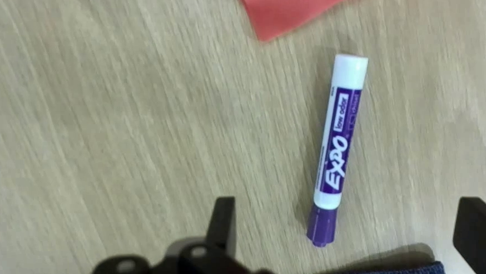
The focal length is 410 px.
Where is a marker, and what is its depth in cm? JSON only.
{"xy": [350, 64], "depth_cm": 21.8}
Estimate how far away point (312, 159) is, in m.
0.25
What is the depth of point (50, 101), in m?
0.24
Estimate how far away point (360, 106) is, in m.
0.24
